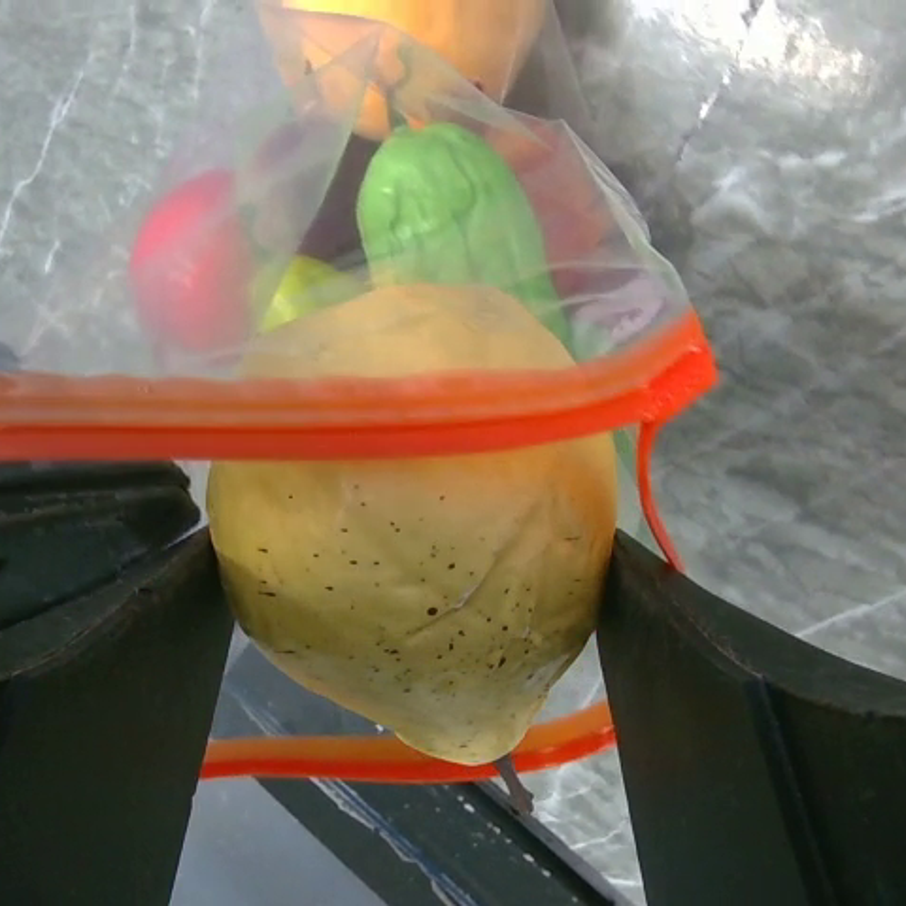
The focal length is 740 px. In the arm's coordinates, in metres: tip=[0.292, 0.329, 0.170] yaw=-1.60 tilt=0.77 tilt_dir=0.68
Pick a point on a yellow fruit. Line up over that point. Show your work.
Yellow fruit: at (421, 589)
Where the gripper would land: (412, 541)
Error right in the picture: about 0.024 m
Error up in the picture: about 0.010 m (measured in the arm's xy plane; from this camera angle, the point appears below the landing spot)
Picture right, in the arm's axes = (cos(yaw), sin(yaw)) = (cos(-1.60), sin(-1.60)) = (-0.029, -1.000)
Picture up, in the arm's axes = (-sin(yaw), cos(yaw)) = (1.000, -0.029)
Move = error right * picture right + error up * picture up = 0.024 * (-0.029, -1.000) + 0.010 * (1.000, -0.029) = (0.009, -0.024) m
Goal = tip + move = (0.292, 0.329) + (0.009, -0.024) = (0.301, 0.305) m
Distance to move = sqrt(0.009^2 + (-0.024)^2) = 0.026 m
Lined up before moving (within 0.02 m)? 0.026 >= 0.02, so no
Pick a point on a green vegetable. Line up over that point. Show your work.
Green vegetable: at (448, 218)
Where the gripper would land: (412, 541)
Error right in the picture: about -0.027 m (measured in the arm's xy plane; from this camera angle, the point appears right of the landing spot)
Error up in the picture: about 0.061 m
Picture right, in the arm's axes = (cos(yaw), sin(yaw)) = (cos(-1.60), sin(-1.60)) = (-0.029, -1.000)
Picture up, in the arm's axes = (-sin(yaw), cos(yaw)) = (1.000, -0.029)
Move = error right * picture right + error up * picture up = -0.027 * (-0.029, -1.000) + 0.061 * (1.000, -0.029) = (0.062, 0.025) m
Goal = tip + move = (0.292, 0.329) + (0.062, 0.025) = (0.354, 0.354) m
Distance to move = sqrt(0.062^2 + 0.025^2) = 0.067 m
Lined up before moving (within 0.02 m)? 0.067 >= 0.02, so no
